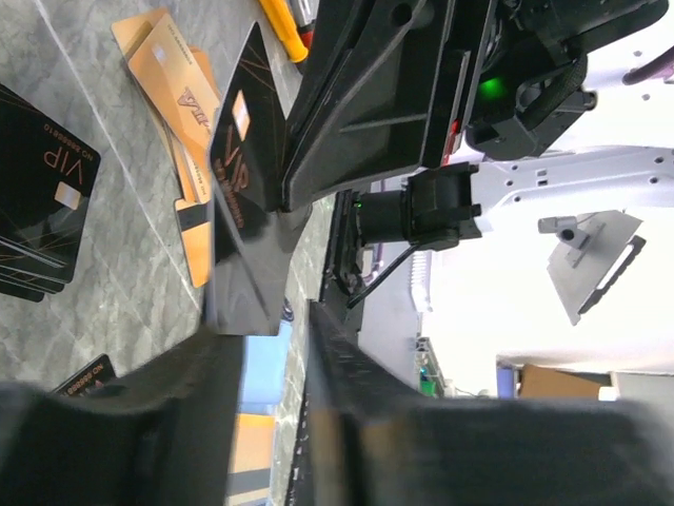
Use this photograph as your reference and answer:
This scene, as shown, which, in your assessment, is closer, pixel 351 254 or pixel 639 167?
pixel 639 167

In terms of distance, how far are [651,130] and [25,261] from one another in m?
0.389

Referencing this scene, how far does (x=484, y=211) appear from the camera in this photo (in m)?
0.478

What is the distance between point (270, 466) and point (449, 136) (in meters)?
0.254

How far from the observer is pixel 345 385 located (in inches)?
3.09

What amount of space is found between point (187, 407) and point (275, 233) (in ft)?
0.337

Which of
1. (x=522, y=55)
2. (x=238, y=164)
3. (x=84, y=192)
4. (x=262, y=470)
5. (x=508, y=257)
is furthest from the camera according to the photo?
(x=508, y=257)

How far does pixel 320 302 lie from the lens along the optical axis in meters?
0.468

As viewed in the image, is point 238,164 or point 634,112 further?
point 634,112

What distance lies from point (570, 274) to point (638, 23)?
29.07 inches

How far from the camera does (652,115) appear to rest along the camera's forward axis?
0.324m

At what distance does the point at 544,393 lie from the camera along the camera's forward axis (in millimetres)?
2468

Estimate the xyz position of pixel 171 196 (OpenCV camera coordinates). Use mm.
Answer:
(-96, -33, 256)

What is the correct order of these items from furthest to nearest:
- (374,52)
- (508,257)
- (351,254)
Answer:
1. (508,257)
2. (351,254)
3. (374,52)

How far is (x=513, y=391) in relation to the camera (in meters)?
2.492

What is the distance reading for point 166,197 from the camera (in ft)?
0.825

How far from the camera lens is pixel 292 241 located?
0.174 meters

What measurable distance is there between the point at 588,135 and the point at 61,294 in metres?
0.348

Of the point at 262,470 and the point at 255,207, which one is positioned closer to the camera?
the point at 255,207

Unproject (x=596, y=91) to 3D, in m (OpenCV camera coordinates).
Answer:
(0.168, -0.105, 0.310)

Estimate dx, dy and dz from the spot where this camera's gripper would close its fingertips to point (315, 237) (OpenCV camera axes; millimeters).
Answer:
(-3, -34, 311)

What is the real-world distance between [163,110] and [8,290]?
127 millimetres

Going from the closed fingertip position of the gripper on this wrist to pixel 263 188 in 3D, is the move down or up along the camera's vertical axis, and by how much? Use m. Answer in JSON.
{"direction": "up", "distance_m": 0.040}

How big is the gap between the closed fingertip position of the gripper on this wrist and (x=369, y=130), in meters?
0.088

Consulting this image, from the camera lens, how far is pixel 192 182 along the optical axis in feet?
0.875

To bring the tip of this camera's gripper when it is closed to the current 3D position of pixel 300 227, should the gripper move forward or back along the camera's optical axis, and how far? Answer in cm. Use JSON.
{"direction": "forward", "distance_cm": 3.0}

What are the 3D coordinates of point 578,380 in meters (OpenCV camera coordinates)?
(1.243, 0.657, 2.460)
